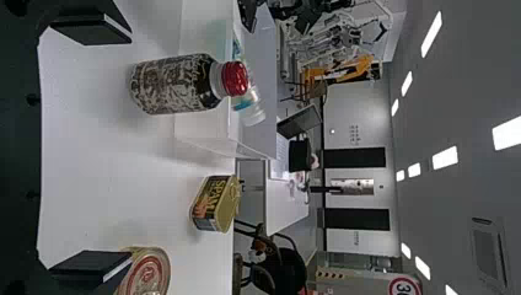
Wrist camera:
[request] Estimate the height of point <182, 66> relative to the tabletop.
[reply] ~0.070 metres
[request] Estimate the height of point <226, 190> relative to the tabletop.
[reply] ~0.046 metres
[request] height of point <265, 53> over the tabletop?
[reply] ~0.058 metres
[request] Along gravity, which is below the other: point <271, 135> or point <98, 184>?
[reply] point <98, 184>
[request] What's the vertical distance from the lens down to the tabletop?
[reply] ~0.241 metres
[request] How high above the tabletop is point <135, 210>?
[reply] ~0.000 metres
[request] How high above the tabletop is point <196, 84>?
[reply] ~0.086 metres
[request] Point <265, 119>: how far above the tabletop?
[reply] ~0.059 metres
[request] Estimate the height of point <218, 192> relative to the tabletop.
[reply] ~0.036 metres
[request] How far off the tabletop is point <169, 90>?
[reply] ~0.054 metres
